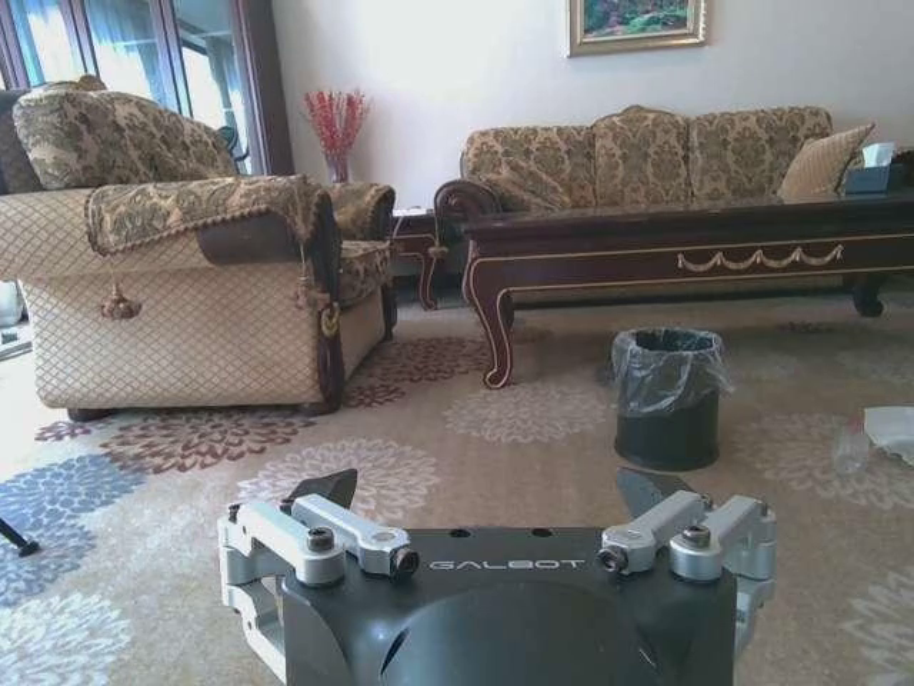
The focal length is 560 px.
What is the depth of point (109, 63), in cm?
324.2
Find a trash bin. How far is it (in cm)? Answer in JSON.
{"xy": [671, 378], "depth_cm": 113.6}
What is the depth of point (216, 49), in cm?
318.0
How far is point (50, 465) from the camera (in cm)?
141.9
